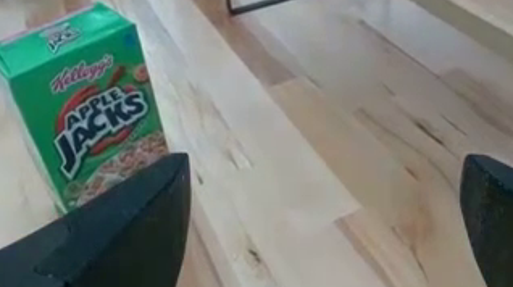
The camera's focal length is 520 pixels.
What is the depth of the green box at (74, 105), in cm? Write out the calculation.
Real size ≈ 7.2 cm
Edge pixels: (25, 130), (147, 70)
Apparent size = sqrt((147 - 25)^2 + (130 - 70)^2) = 136 px
Distance = focal length * real size / apparent size = 520 * 7.2 / 136 = 27.5 cm
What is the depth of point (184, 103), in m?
0.43
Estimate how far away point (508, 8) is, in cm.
21.8
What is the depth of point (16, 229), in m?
0.33
